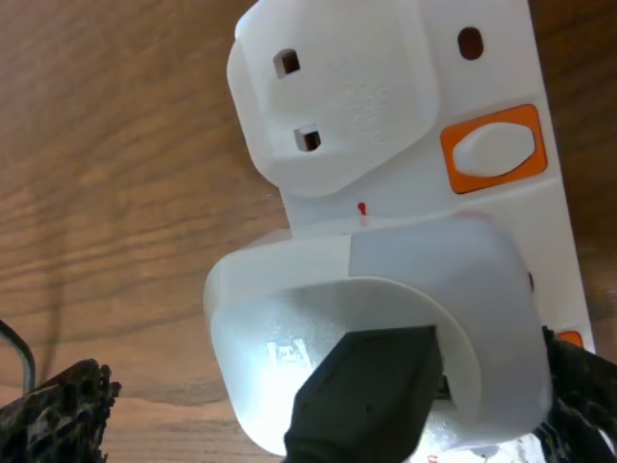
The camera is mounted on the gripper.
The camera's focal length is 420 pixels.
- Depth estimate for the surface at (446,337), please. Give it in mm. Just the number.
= 70
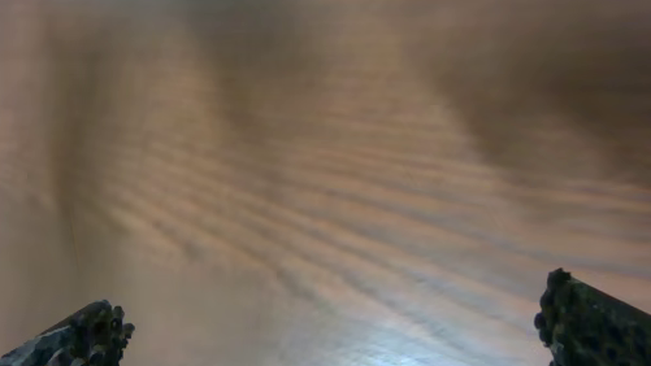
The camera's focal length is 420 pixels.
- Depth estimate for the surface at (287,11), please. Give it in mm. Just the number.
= 276
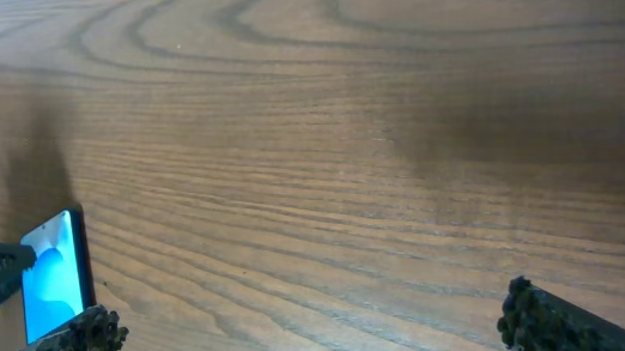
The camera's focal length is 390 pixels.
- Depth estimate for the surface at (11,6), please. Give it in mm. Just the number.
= 468
